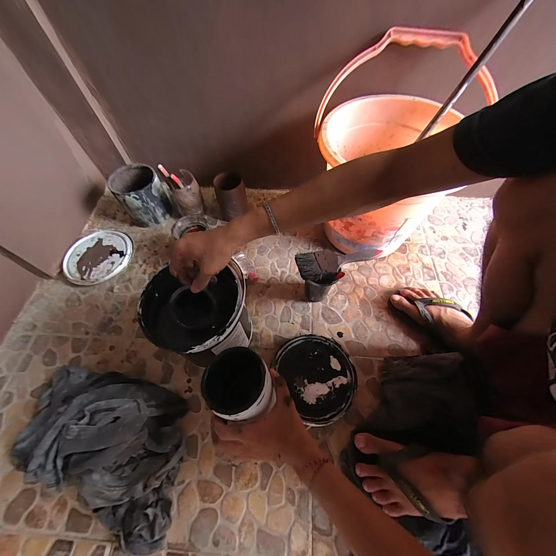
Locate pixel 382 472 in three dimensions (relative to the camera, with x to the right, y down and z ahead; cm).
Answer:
(17.6, 32.8, 40.9)

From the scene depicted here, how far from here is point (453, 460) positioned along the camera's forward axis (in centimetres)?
38.5

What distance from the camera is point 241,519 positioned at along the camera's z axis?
41.2 centimetres

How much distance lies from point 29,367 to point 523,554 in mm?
801

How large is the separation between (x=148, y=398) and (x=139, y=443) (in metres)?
0.075

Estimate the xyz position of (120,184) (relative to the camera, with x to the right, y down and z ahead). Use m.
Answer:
(-0.462, -0.274, 0.715)

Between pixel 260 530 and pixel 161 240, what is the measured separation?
70.6cm

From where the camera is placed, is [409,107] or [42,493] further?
[409,107]

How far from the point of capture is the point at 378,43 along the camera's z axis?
0.461m

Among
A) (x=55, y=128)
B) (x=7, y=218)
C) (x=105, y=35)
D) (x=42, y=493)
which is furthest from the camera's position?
(x=55, y=128)

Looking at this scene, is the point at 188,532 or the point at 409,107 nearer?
the point at 188,532

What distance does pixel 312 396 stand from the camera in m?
0.503

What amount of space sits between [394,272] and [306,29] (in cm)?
53.9

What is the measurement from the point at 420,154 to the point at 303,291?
1.308 feet

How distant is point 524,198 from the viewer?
0.742 feet

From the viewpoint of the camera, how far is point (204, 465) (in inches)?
17.77

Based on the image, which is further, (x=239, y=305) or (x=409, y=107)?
(x=409, y=107)

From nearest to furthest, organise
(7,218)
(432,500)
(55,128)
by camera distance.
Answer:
(432,500) → (7,218) → (55,128)

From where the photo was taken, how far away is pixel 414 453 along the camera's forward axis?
0.410 meters

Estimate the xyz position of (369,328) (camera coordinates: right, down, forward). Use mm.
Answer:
(217, 119, 574)

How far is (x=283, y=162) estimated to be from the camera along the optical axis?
757mm

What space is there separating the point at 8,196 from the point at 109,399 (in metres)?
0.535

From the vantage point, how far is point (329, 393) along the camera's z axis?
505mm
